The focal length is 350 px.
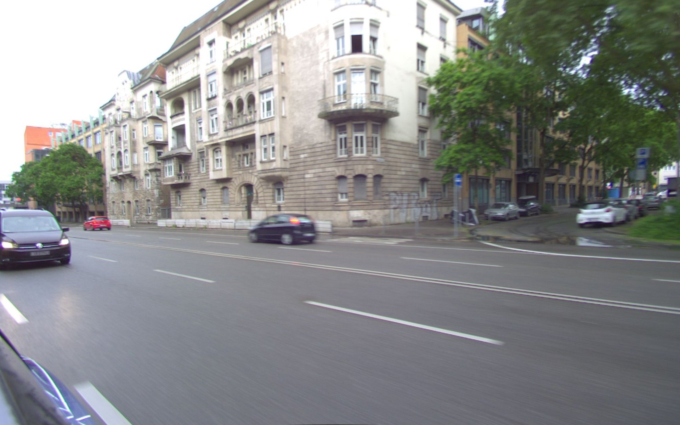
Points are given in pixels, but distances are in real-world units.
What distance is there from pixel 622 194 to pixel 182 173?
7669 cm

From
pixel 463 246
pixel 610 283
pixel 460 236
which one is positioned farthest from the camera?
pixel 460 236

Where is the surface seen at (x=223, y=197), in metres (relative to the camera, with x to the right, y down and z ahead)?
(-11.02, -1.33, 34.94)

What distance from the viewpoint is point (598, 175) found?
237 feet

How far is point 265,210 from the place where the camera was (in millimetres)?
30223

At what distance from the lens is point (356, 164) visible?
79.0ft

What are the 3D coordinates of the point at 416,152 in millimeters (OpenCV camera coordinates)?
(6395, -4461, 27628)

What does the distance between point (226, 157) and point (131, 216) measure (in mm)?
26031

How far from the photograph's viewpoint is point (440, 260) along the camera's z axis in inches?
412

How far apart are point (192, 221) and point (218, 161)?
5.99m

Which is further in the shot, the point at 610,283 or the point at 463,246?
the point at 463,246

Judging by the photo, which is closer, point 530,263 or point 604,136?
point 530,263

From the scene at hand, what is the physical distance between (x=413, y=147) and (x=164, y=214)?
3362 centimetres

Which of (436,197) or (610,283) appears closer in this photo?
(610,283)

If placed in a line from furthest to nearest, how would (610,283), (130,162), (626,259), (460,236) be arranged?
(130,162)
(460,236)
(626,259)
(610,283)

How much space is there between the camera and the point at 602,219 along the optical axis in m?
19.5

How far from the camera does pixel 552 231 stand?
64.0 feet

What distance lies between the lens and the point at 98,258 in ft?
43.4

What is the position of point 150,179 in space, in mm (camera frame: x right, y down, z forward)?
(-23839, -4044, 45658)

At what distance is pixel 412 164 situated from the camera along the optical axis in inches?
1073

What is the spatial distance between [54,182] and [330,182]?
6341 cm

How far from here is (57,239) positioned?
12.0 metres

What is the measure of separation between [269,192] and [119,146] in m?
32.4
